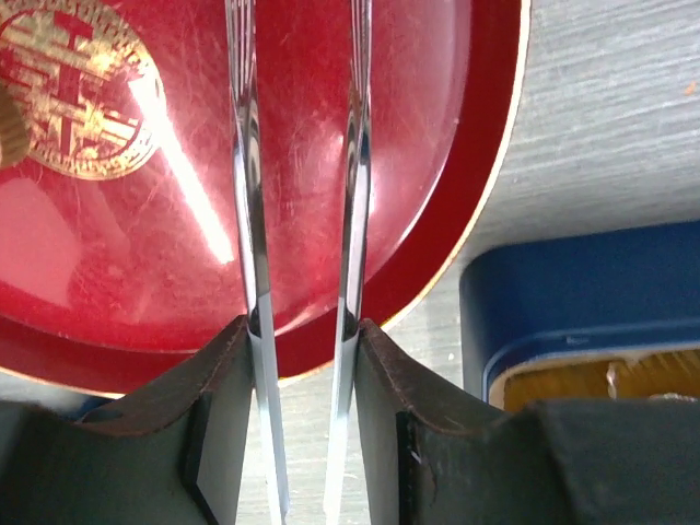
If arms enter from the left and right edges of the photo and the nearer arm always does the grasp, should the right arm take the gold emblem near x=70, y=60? No.
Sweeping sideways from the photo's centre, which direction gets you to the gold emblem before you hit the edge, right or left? Left.
